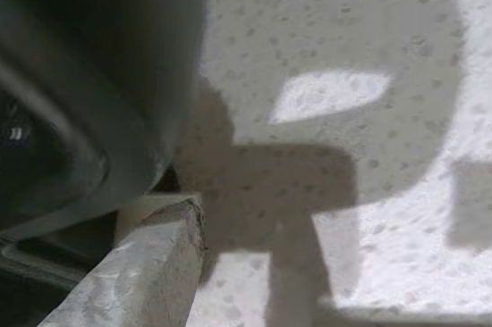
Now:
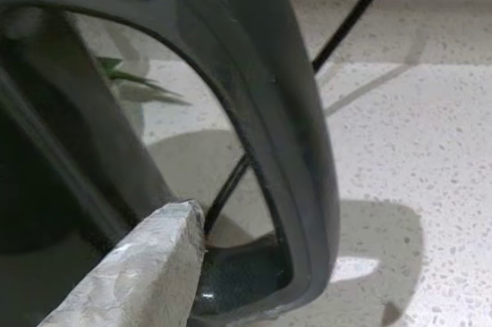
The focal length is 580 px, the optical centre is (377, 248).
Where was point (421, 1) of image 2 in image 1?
out of view
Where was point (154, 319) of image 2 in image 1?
on the gripper
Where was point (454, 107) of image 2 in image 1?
out of view
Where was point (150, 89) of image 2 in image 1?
out of view
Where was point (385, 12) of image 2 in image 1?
out of view
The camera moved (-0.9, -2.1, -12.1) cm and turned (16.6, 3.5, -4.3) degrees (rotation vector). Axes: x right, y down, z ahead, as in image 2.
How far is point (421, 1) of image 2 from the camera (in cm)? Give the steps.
In image 1: out of view, so can't triangulate
Estimated depth ≈ 37.1 cm
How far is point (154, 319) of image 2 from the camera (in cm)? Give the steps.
In image 1: it moves with the camera, so can't triangulate
Estimated depth ≈ 9.6 cm
